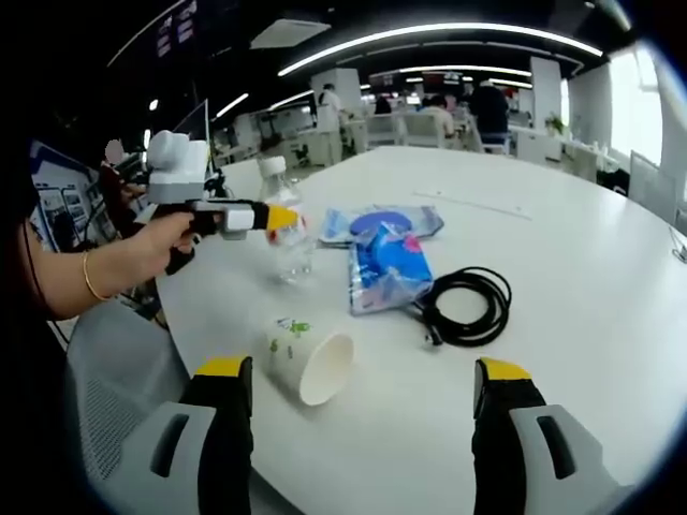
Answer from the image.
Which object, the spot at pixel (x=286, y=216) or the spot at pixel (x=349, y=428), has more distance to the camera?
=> The spot at pixel (x=286, y=216)
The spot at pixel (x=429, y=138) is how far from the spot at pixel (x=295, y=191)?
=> 2562 millimeters
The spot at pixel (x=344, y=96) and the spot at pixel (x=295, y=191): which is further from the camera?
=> The spot at pixel (x=344, y=96)
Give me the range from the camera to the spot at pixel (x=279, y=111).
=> 4372 millimeters
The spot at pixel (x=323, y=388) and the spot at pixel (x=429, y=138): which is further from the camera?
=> The spot at pixel (x=429, y=138)
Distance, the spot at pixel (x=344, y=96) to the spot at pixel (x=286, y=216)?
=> 5684 millimeters
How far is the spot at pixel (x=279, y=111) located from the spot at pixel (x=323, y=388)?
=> 5912 millimeters
